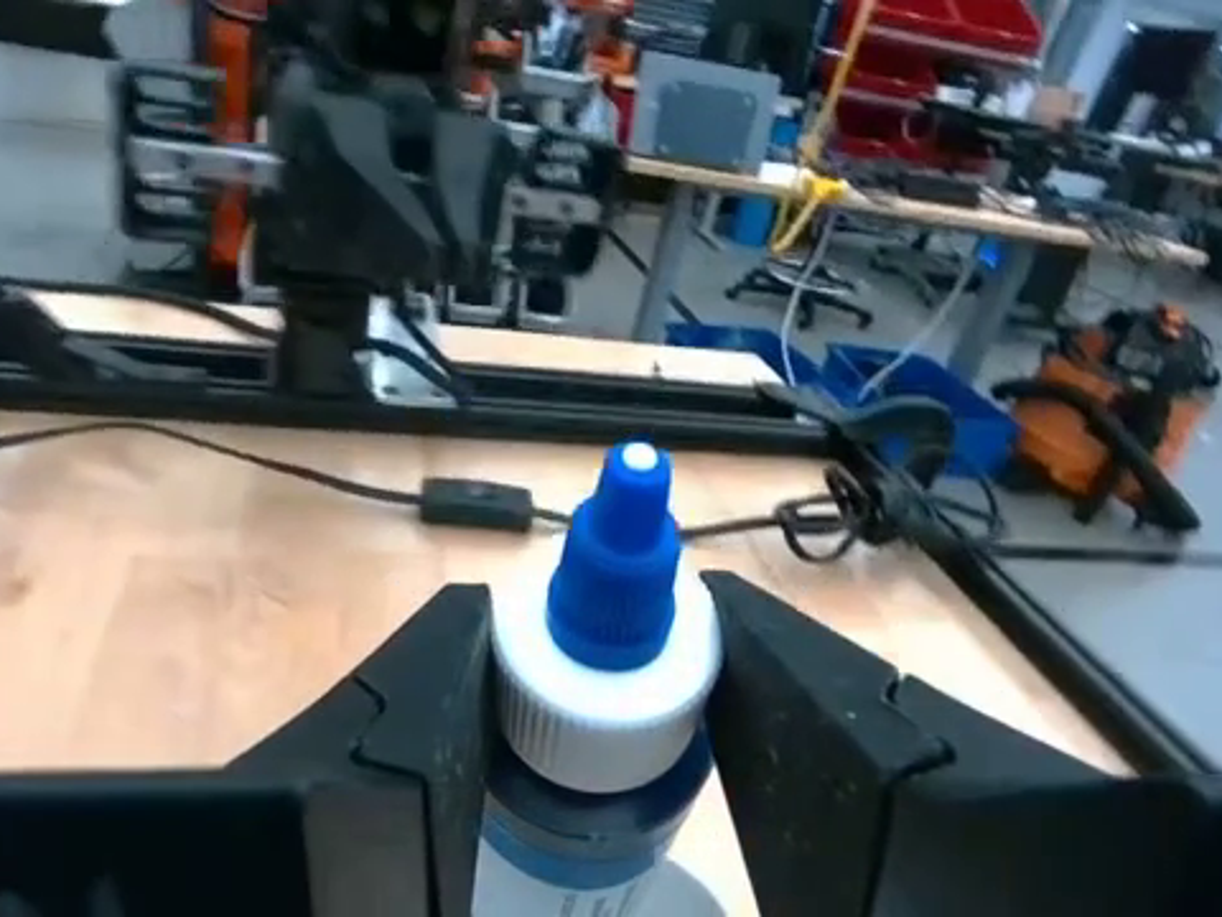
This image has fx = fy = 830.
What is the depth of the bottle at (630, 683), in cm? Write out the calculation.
True span ~ 2.3 cm
Endpoints: (496, 675), (709, 689)
Apparent span = sqrt((709 - 496)**2 + (689 - 675)**2) = 213 px
Depth = focal length * true span / apparent span = 830 * 2.3 / 213 = 9.0 cm
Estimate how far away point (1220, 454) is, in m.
3.015
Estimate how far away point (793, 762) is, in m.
0.077
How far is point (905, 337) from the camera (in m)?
3.304
